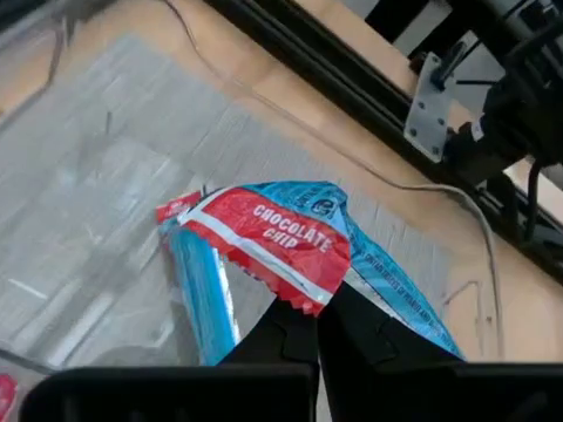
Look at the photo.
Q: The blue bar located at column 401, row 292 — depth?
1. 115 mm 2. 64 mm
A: 1. 115 mm
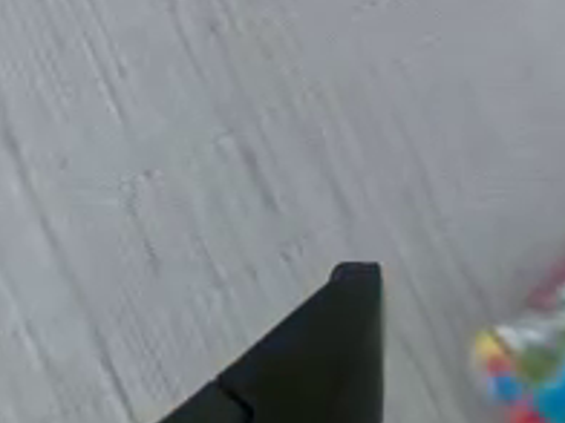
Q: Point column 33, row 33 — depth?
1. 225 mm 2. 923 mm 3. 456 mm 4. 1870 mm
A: 1. 225 mm
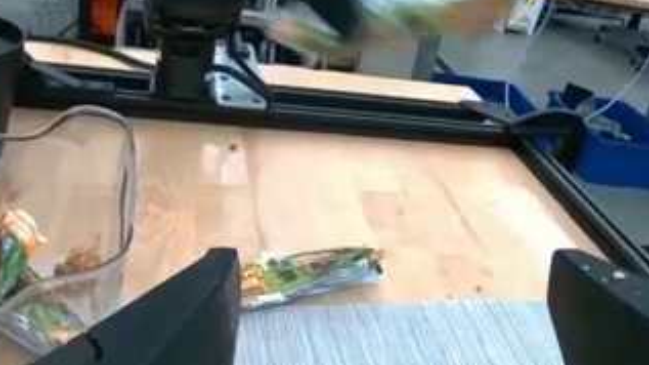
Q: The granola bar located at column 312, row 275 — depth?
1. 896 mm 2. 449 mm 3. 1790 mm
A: 2. 449 mm
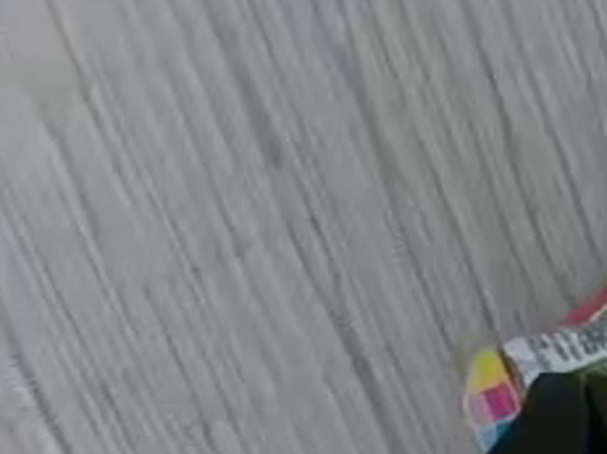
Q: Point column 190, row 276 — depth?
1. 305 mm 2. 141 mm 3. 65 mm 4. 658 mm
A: 2. 141 mm
